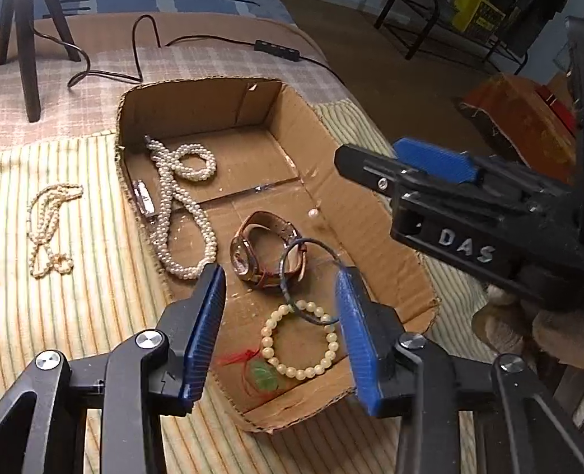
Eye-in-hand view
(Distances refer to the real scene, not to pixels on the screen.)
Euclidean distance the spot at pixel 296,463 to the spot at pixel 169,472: 9 centimeters
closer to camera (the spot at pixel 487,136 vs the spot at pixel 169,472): the spot at pixel 169,472
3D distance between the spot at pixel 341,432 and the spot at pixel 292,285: 12 centimeters
